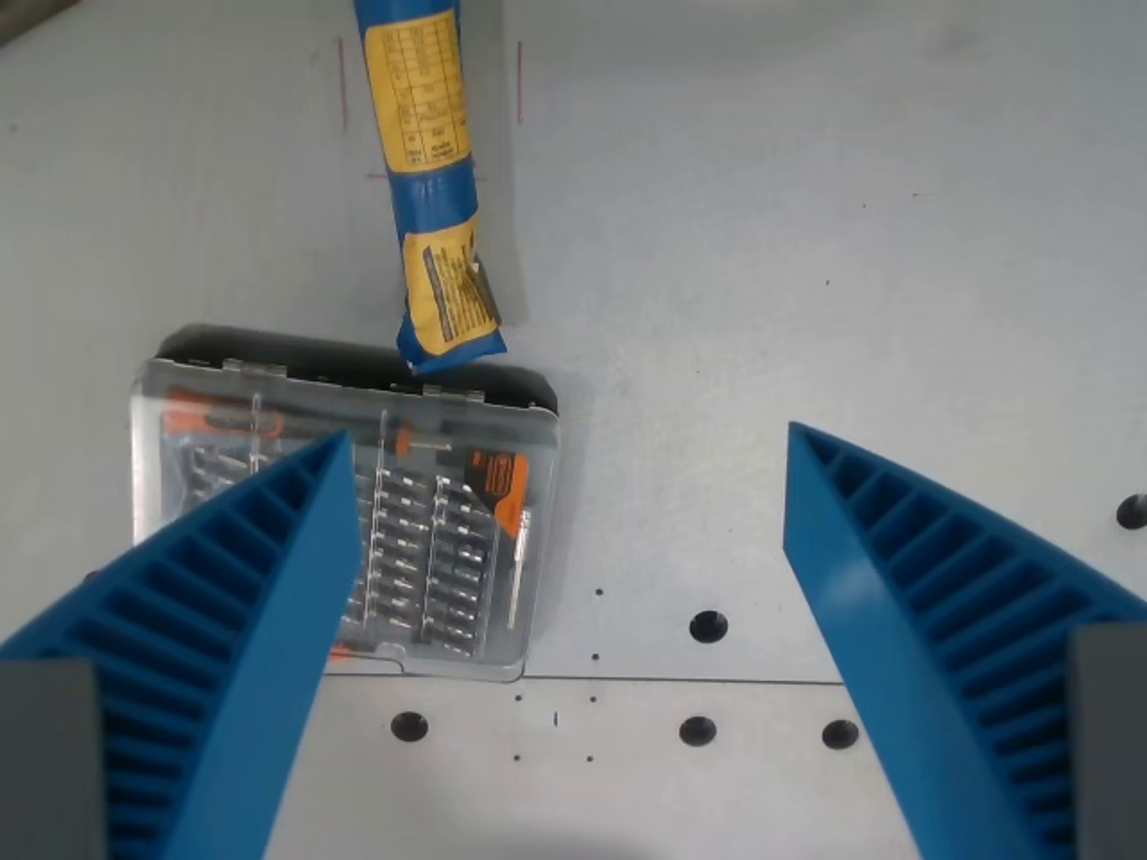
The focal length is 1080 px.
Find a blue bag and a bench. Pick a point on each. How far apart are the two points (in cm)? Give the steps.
Blue bag: pixel (427, 162), depth ≈ 38.3 cm
Bench: pixel (807, 233), depth ≈ 43.1 cm
Gap in the image plane ≈ 14.5 cm
Depth gap = 43.1 − 38.3 = 4.8 cm
Distance = √(gap in the image plane² + depth gap²) = √(14.5² + 4.8²) = 15.3 cm
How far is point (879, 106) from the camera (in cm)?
41.1
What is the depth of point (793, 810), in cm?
55.3
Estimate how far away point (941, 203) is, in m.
0.43
